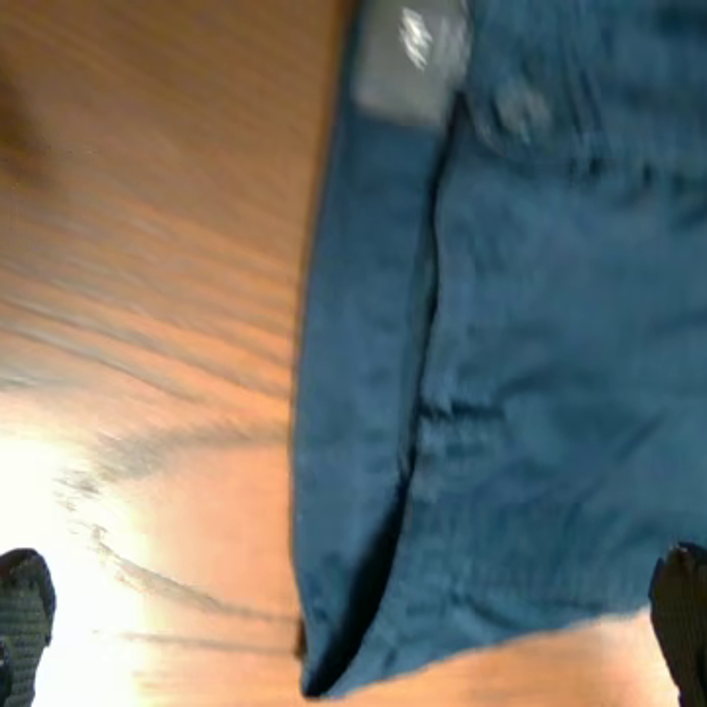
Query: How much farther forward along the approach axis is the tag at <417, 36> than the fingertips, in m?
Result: 0.140
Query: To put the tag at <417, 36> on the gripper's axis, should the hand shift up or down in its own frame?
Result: up
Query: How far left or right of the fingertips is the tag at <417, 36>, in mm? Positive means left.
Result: -20
